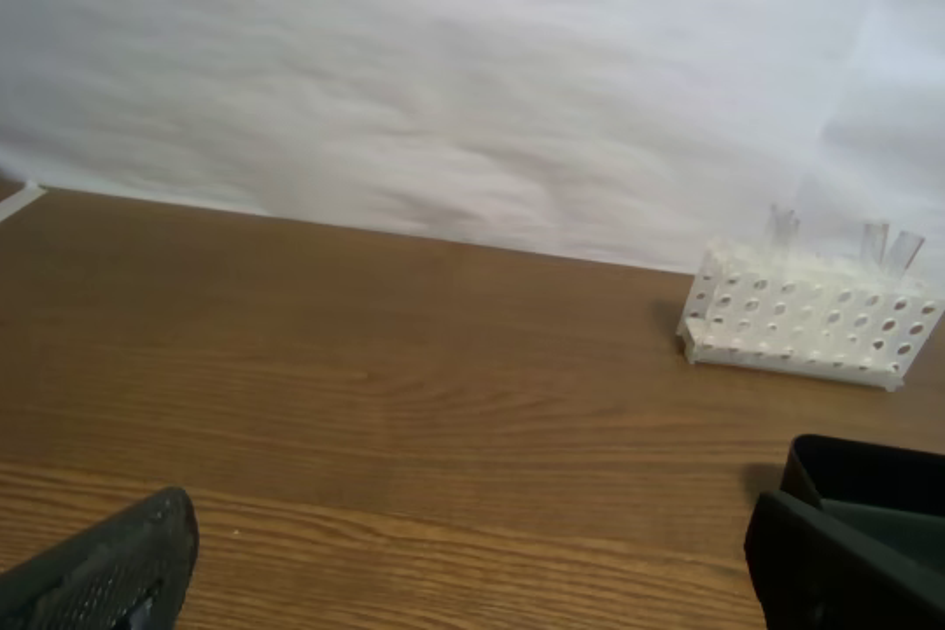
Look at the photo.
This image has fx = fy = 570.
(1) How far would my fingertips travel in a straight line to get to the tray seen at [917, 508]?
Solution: ~15.2 in
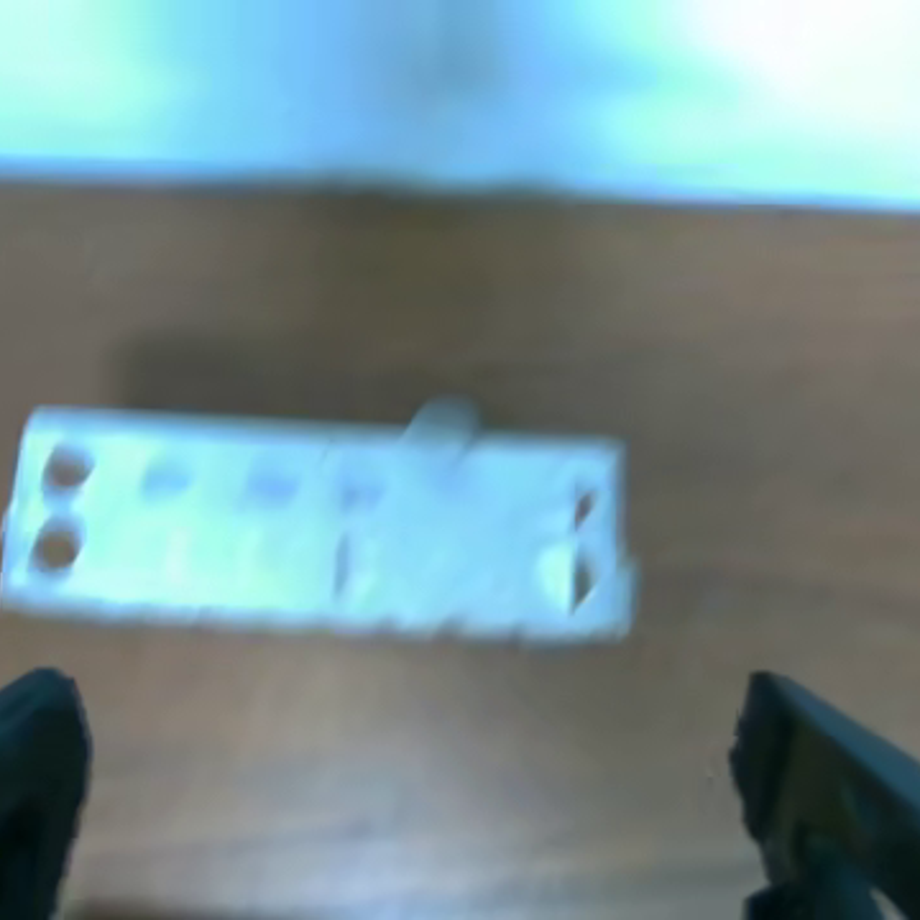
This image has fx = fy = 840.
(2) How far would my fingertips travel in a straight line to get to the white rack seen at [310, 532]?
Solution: ~5.9 in
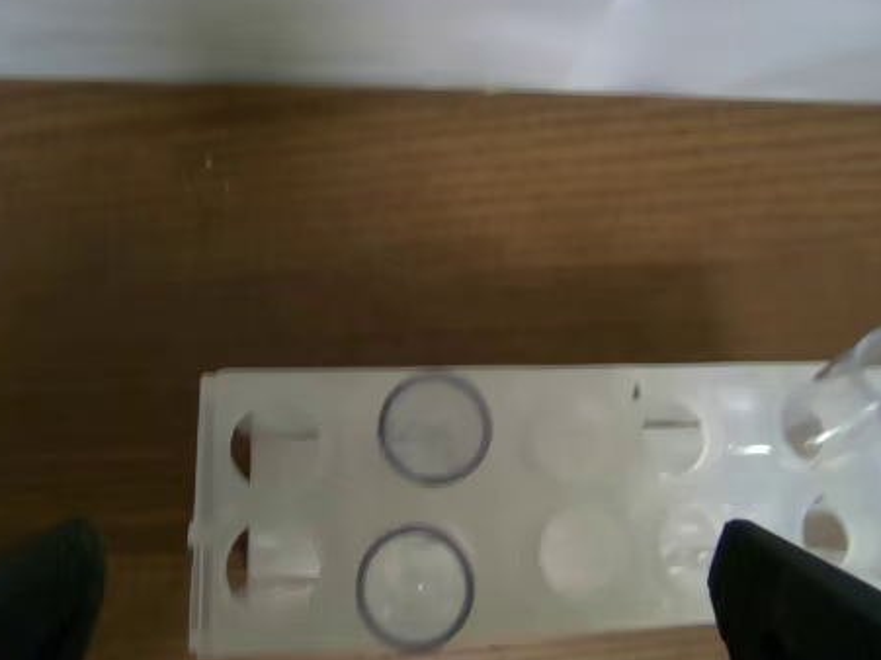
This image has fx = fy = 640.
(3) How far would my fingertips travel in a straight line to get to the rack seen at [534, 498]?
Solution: ~1.9 in
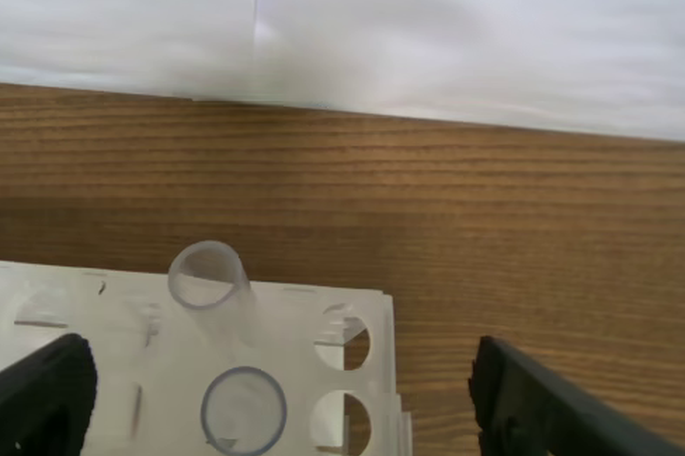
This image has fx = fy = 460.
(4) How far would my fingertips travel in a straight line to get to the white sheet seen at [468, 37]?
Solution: ~8.2 in
